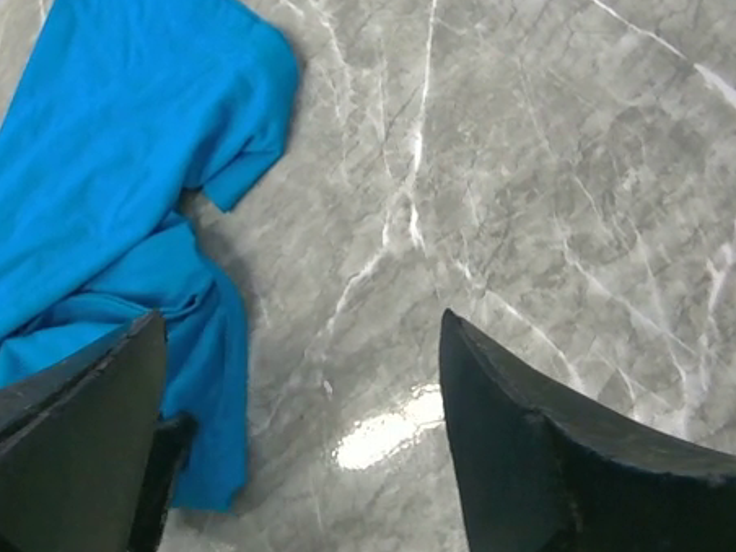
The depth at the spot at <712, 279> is 263 millimeters.
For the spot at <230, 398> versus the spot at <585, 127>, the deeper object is the spot at <230, 398>.
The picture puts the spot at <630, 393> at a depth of 270 millimeters.
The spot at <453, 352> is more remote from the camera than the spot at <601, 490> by 69 millimeters.
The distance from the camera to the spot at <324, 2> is 360 millimeters.
